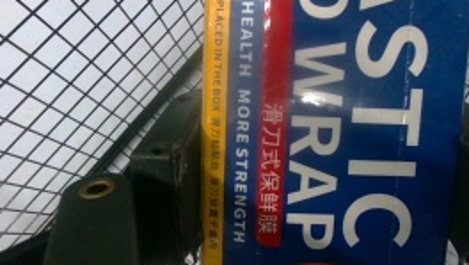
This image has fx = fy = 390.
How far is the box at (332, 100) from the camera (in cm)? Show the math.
Real span ~ 4.4 cm
Opposite edges: (203, 96), (460, 104)
Span in the image = sqrt((460 - 203)**2 + (104 - 96)**2) = 257 px
Depth = focal length * real span / span in the image = 390 * 4.4 / 257 = 6.7 cm
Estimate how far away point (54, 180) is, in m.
0.199
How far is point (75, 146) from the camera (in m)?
0.203
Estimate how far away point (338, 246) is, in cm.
6.8
